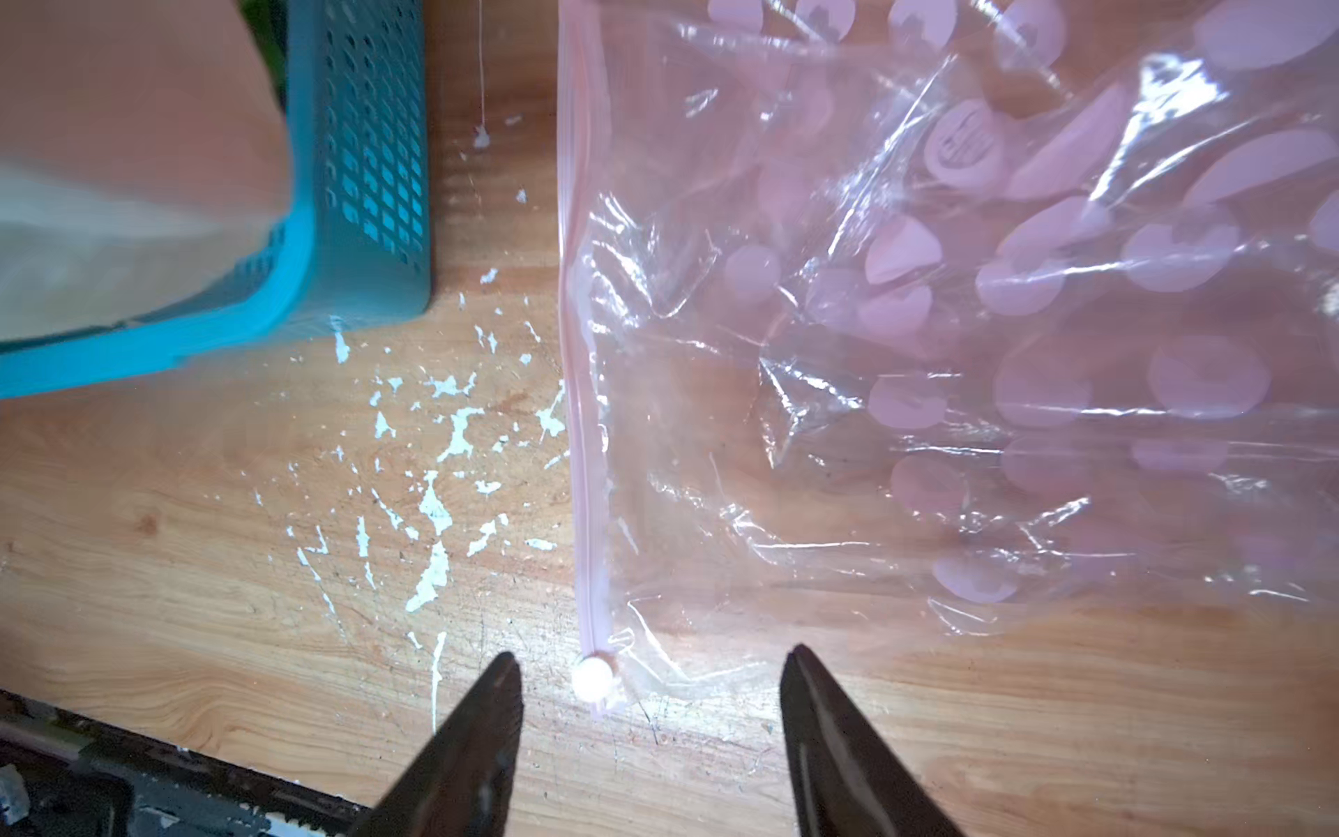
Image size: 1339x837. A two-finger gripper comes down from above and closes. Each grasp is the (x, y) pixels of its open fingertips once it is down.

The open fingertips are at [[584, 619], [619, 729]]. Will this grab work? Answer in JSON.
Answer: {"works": true}

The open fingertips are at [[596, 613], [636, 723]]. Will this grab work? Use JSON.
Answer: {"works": false, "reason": "slips"}

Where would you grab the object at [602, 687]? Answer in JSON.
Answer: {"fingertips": [[580, 620], [619, 730]]}

